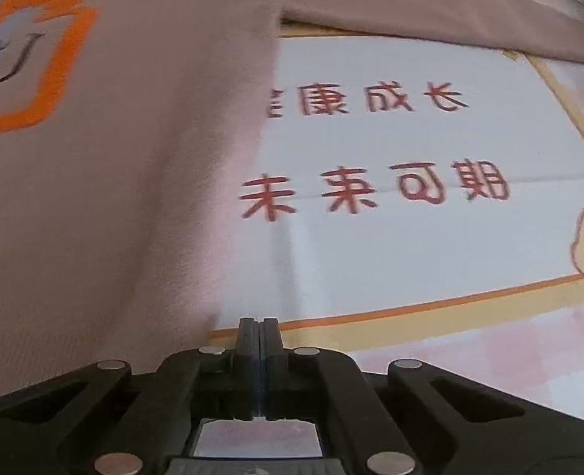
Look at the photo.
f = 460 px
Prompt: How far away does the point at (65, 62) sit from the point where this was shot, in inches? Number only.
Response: 10

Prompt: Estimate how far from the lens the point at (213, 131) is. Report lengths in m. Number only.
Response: 0.21

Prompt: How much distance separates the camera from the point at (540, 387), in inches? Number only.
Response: 6

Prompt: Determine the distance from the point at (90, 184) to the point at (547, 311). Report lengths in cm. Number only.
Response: 21

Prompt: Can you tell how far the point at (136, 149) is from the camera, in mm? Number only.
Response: 208

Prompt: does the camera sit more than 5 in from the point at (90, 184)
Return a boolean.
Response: True

